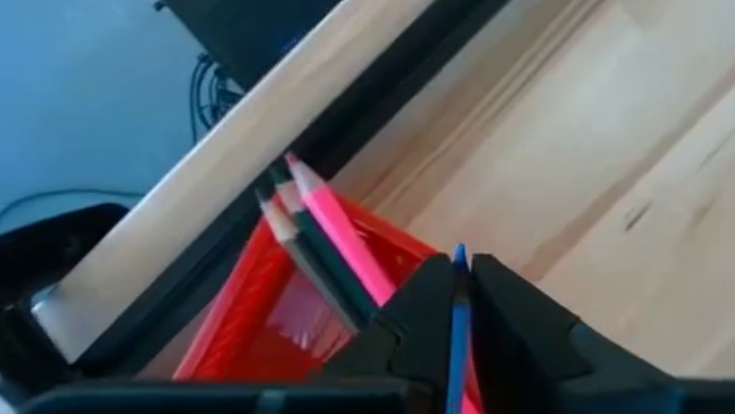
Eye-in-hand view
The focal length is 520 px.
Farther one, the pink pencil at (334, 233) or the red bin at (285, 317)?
the red bin
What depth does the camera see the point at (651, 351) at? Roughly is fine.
227mm
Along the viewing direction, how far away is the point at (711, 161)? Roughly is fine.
214mm
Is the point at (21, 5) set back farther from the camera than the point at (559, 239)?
yes
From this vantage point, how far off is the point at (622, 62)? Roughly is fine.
208mm
